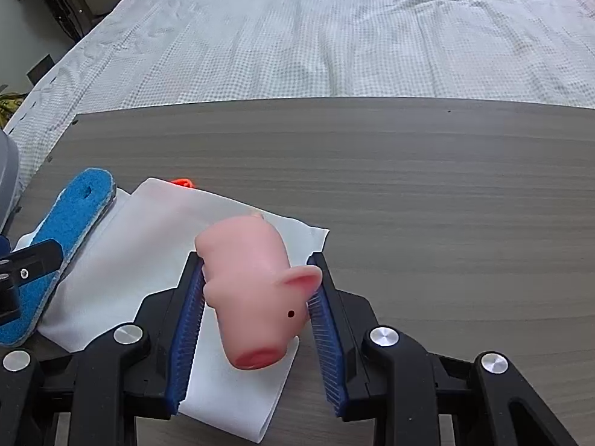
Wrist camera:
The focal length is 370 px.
Give me the width of the pink toy pig at (257, 296), please.
3.2 cm.
If you measured from the camera, would the blue sponge at (90, 195) or the white cloth at (137, 252) be closer?
The white cloth.
Estimate the distance between the camera and the pink toy pig at (257, 296).
9.8 cm.
